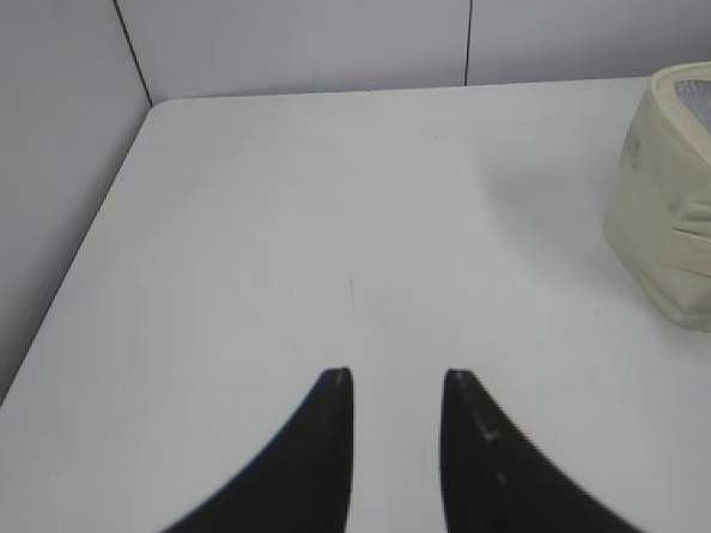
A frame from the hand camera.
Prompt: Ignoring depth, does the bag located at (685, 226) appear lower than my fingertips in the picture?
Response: no

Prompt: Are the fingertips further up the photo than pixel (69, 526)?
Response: yes

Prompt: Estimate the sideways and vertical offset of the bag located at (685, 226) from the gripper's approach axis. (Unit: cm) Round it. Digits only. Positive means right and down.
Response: (20, 5)

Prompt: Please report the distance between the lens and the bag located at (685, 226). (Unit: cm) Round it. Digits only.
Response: 39

